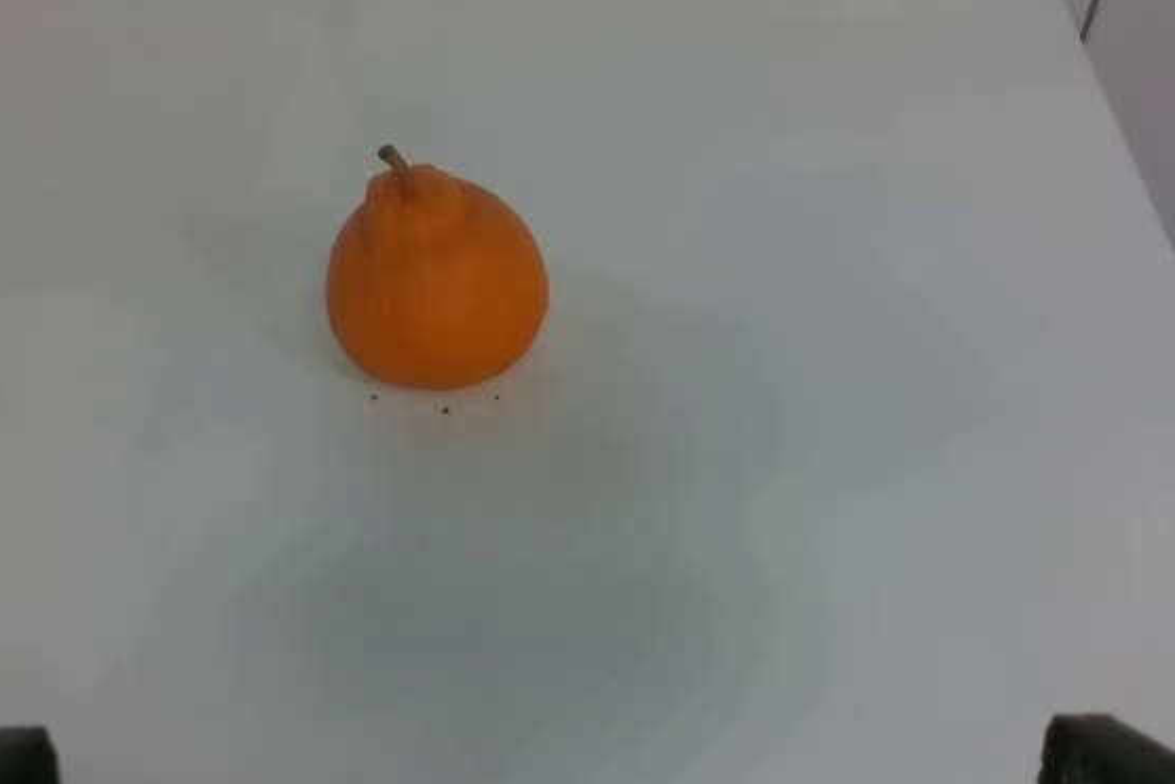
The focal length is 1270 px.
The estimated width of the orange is 81 millimetres.
